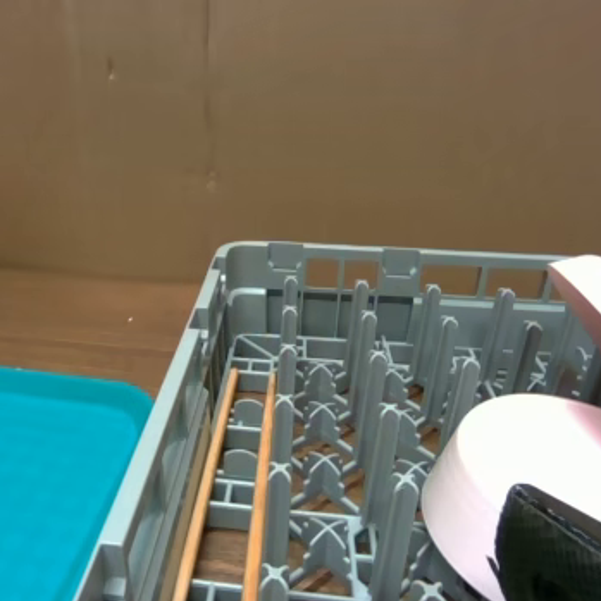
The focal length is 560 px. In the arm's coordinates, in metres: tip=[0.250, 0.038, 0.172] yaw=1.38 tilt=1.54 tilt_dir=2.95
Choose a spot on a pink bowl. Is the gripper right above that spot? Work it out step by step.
Pink bowl: at (546, 441)
Where the gripper would land: below the image
Offset right in the image ≈ 0.145 m
Offset up in the image ≈ 0.130 m
Image right, in the arm's axes = (cos(yaw), sin(yaw)) = (cos(1.38), sin(1.38)) = (0.190, 0.982)
Image up, in the arm's axes = (-sin(yaw), cos(yaw)) = (-0.982, 0.190)
Move = offset right × image right + offset up × image up = 0.145 × (0.190, 0.982) + 0.130 × (-0.982, 0.190) = (-0.100, 0.167) m
New position = tip + move = (0.250, 0.038) + (-0.100, 0.167) = (0.150, 0.205) m
Length of the move = √((-0.100)² + 0.167²) = 0.195 m
Lined up (within 0.02 m)? 0.195 ≥ 0.02, so no
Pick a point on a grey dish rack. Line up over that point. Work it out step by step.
Grey dish rack: at (396, 334)
Where the gripper would land: below the image
Offset right in the image ≈ 0.147 m
Offset up in the image ≈ 0.355 m
Image right, in the arm's axes = (cos(yaw), sin(yaw)) = (cos(1.38), sin(1.38)) = (0.190, 0.982)
Image up, in the arm's axes = (-sin(yaw), cos(yaw)) = (-0.982, 0.190)
Move = offset right × image right + offset up × image up = 0.147 × (0.190, 0.982) + 0.355 × (-0.982, 0.190) = (-0.321, 0.212) m
New position = tip + move = (0.250, 0.038) + (-0.321, 0.212) = (-0.071, 0.250) m
Length of the move = √((-0.321)² + 0.212²) = 0.385 m
Lined up before the move (within 0.02 m)? 0.385 ≥ 0.02, so no
